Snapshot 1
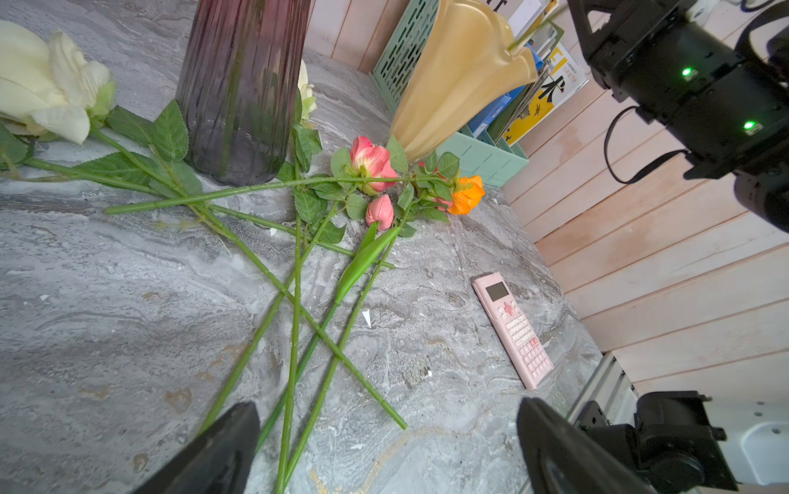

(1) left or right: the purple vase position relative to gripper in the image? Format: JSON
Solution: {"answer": "left"}
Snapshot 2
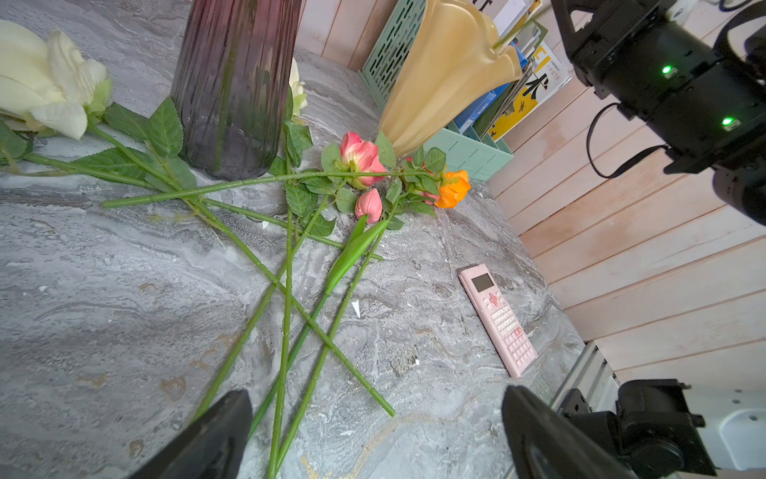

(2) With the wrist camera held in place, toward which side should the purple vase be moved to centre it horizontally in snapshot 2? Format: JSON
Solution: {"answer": "right"}
